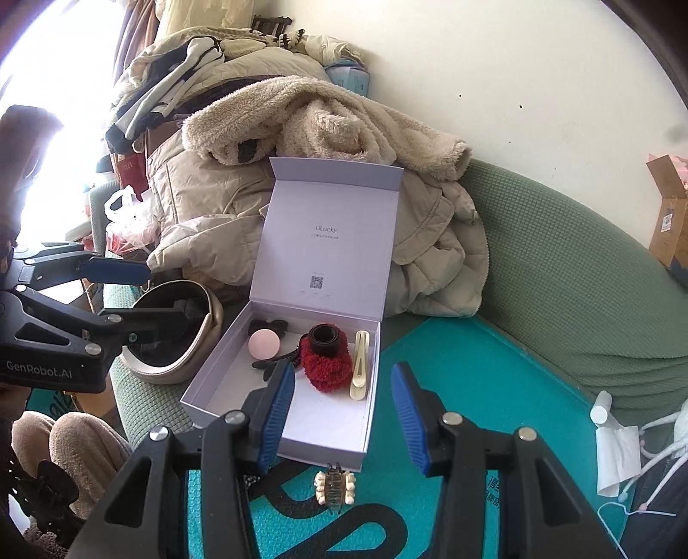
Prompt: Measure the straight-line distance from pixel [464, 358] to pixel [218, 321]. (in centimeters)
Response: 43.5

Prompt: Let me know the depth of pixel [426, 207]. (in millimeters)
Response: 512

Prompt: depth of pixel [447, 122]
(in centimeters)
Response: 58.6

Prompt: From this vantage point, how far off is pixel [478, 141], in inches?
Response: 21.7

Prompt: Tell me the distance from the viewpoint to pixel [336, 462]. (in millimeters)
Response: 258

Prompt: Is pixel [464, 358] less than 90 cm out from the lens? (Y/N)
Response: Y.

